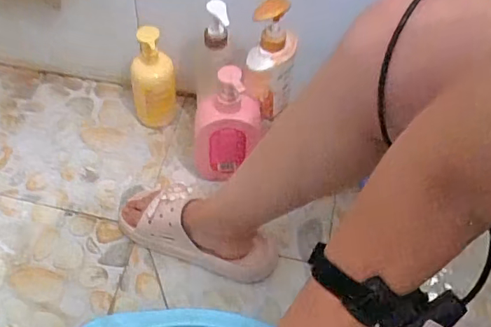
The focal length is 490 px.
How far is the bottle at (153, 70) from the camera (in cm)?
84.3
